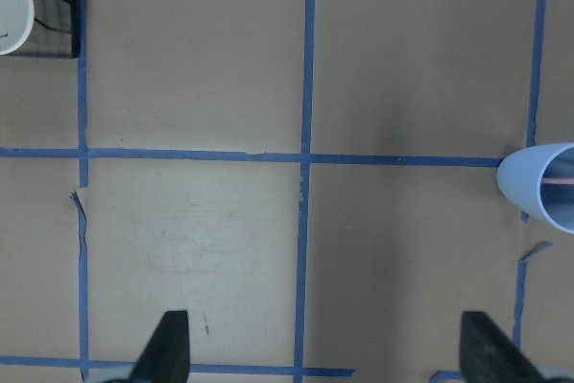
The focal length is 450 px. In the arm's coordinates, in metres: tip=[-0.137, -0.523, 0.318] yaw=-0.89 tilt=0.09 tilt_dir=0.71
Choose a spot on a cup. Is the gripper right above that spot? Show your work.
Cup: pixel (562, 205)
Where the gripper would land: (301, 207)
Error right in the picture ≈ 0.259 m
Error up in the picture ≈ 0.002 m
Picture right, in the arm's axes = (cos(yaw), sin(yaw)) = (cos(-0.89), sin(-0.89)) = (0.629, -0.777)
Picture up, in the arm's axes = (-sin(yaw), cos(yaw)) = (0.777, 0.629)
Move = error right * picture right + error up * picture up = 0.259 * (0.629, -0.777) + 0.002 * (0.777, 0.629) = (0.164, -0.200) m
New position = tip + move = (-0.137, -0.523) + (0.164, -0.200) = (0.027, -0.723) m
Distance to move = sqrt(0.164^2 + (-0.200)^2) = 0.259 m
Lined up (within 0.02 m)? 0.259 >= 0.02, so no
